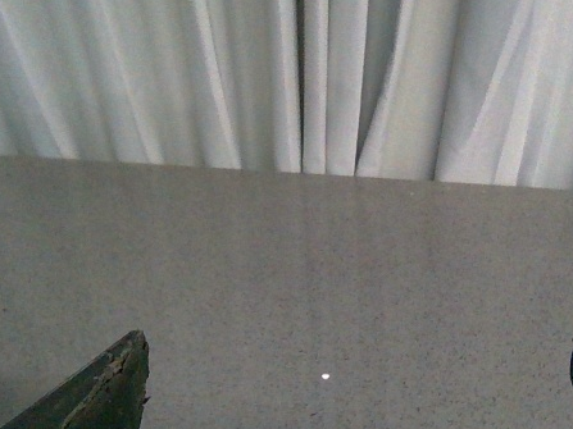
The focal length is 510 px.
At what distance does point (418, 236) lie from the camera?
552mm

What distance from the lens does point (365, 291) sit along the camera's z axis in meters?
0.478

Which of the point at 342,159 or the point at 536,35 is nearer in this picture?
the point at 536,35

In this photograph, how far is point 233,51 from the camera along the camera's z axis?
661 mm

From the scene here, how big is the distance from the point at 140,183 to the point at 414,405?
49.2 cm

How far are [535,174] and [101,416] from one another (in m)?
0.651

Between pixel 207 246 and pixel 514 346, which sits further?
pixel 207 246

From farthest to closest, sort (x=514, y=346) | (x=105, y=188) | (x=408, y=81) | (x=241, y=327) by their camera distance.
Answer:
1. (x=105, y=188)
2. (x=408, y=81)
3. (x=241, y=327)
4. (x=514, y=346)

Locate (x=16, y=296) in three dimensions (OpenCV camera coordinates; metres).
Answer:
(-0.261, 0.080, 0.506)

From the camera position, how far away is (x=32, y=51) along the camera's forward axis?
717 mm

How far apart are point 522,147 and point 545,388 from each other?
1.097 feet

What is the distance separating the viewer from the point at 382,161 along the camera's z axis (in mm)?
672

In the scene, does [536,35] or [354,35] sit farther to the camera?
[354,35]

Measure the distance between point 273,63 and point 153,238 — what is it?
25.5 cm

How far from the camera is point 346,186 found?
0.668 m

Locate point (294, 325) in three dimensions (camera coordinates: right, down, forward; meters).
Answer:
(0.007, 0.097, 0.443)

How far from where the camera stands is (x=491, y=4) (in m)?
0.512

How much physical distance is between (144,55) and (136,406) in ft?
2.209

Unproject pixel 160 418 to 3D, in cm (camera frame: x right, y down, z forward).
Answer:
(-9.0, 14.7, 36.8)

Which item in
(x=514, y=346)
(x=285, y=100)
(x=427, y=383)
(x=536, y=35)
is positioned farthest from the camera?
(x=285, y=100)

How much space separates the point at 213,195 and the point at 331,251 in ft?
0.664

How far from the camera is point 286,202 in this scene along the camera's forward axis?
0.637 metres

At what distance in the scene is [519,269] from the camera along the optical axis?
48.7cm
